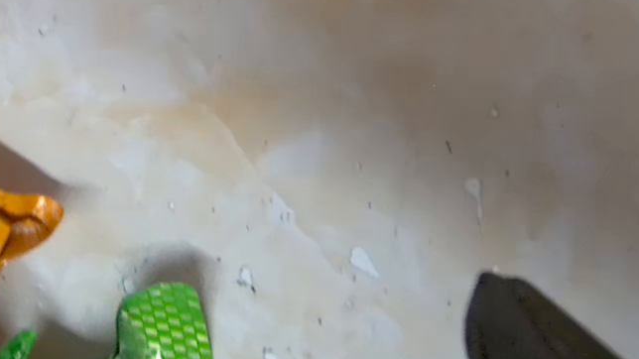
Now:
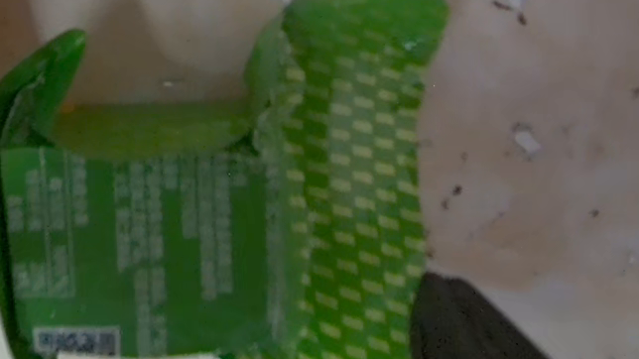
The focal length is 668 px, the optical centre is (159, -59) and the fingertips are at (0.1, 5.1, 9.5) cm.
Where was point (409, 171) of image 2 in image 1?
out of view
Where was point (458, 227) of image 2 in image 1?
out of view
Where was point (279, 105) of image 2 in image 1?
[135, 356]
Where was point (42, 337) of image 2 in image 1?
out of view
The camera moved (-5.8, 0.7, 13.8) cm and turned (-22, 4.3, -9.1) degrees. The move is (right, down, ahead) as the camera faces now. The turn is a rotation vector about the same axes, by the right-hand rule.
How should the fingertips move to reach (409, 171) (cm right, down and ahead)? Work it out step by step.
Same point in image 1: out of view, so can't triangulate
Depth by eye ~ 11.0 cm
Right of the camera ~ 4.1 cm
Down from the camera ~ 3.5 cm
Offset = (right, down, depth) - fingertips = (4.1, 3.5, 11.0) - (0.1, 5.1, 9.5) = (4.0, -1.6, 1.5) cm
Between the fingers? no
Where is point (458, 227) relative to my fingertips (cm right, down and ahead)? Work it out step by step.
Same point in image 1: out of view, so can't triangulate
Depth by eye ~ 11.8 cm
Right of the camera ~ 5.3 cm
Down from the camera ~ 4.7 cm
Offset = (right, down, depth) - fingertips = (5.3, 4.7, 11.8) - (0.1, 5.1, 9.5) = (5.2, -0.4, 2.3) cm
Between the fingers? no
